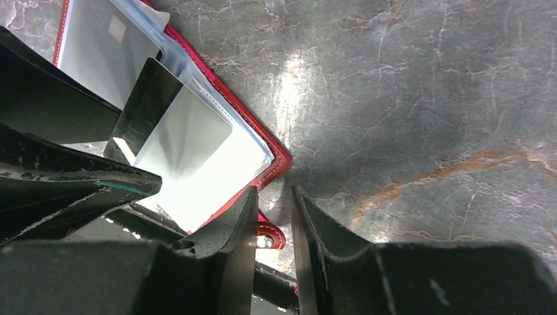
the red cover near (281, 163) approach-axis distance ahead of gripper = 1cm
